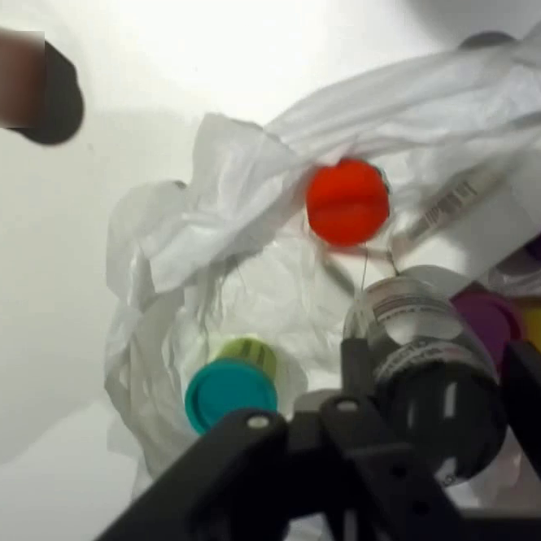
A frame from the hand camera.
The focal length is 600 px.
Figure out whether the orange lid at 347,194 or the dark lid at 442,399 is nearer the camera. Reply in plain English.
The dark lid, it seems.
Quick check: width of the orange lid at 347,194? No need to be exact. Reply in plain English.
Maybe 4 cm.
I'd like the distance from the camera to the cap at 228,387. No need to be exact. Reply in plain English.
Around 33 cm.
